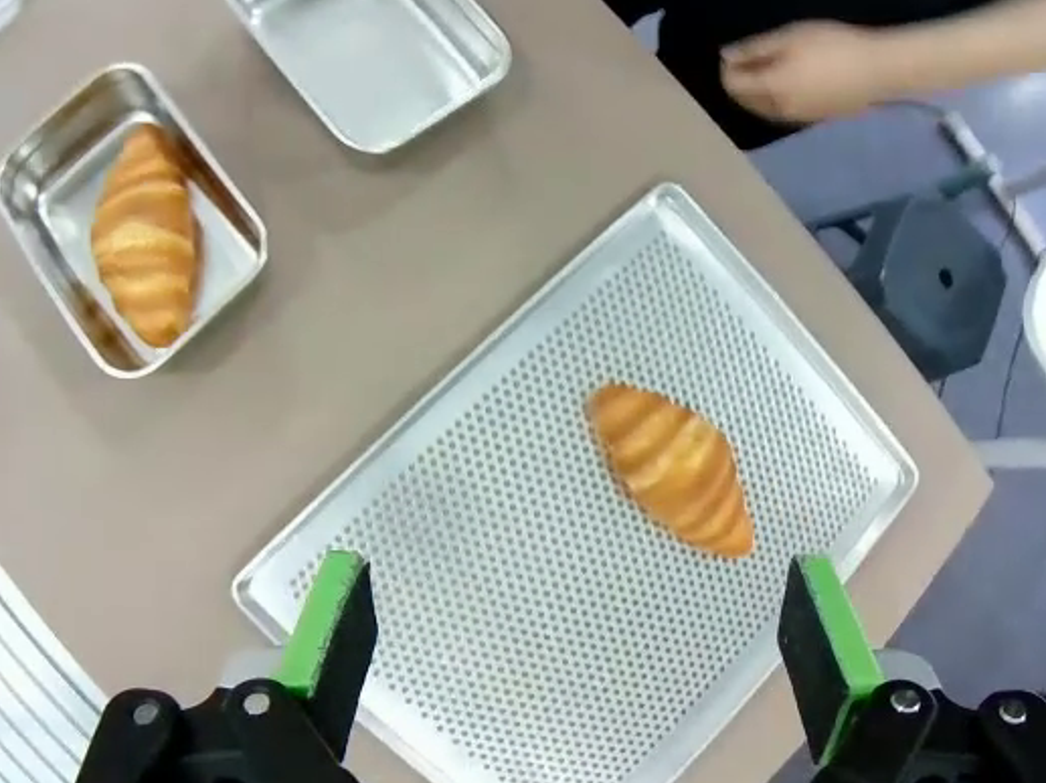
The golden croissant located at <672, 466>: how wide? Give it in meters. 0.070
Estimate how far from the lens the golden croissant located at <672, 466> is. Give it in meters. 0.443
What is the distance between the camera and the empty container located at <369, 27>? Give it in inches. 18.6
